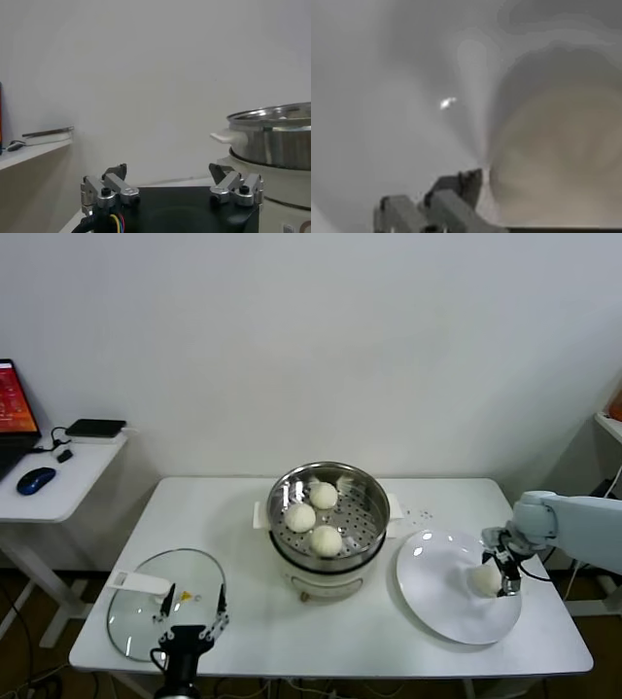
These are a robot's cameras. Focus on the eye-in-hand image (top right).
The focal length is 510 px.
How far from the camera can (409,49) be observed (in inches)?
9.38

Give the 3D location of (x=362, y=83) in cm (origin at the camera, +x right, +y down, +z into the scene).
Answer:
(-4.6, -1.6, 24.0)

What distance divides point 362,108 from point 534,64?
8.1 cm

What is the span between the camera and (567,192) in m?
0.23

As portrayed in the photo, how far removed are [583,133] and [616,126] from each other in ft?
0.05

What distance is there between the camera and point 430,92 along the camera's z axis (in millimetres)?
242

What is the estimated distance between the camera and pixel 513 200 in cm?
24.4

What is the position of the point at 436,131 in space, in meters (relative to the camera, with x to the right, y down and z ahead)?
(-0.013, 0.007, 0.246)

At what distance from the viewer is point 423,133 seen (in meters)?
0.25

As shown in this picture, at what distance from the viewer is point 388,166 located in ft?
0.81

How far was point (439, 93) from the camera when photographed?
242 millimetres

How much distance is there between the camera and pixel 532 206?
24.1cm

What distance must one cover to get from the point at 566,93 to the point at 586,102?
0.037 feet

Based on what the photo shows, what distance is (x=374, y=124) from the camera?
24.4 centimetres

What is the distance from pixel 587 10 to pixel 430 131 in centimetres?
9.3

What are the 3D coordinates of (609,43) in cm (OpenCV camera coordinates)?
(6.7, -3.4, 23.0)
